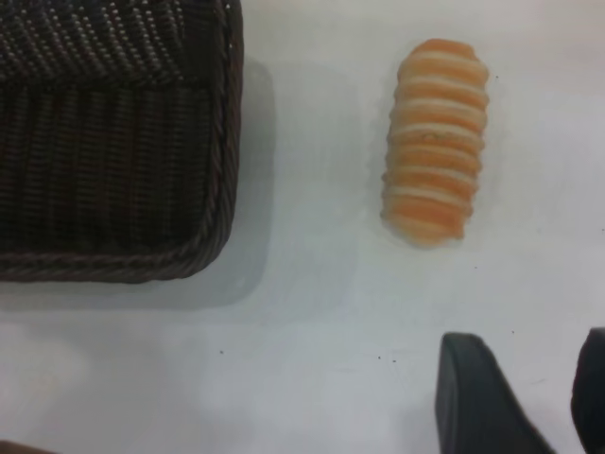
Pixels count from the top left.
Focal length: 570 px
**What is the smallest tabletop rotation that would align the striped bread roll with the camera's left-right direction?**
Around 80 degrees.

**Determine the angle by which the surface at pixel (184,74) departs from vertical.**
Around 27 degrees.

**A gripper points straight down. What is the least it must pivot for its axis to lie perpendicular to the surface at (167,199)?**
Around 2 degrees.

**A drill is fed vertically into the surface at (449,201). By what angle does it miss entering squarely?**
Around 22 degrees.

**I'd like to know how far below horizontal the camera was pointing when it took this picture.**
Around 71 degrees.

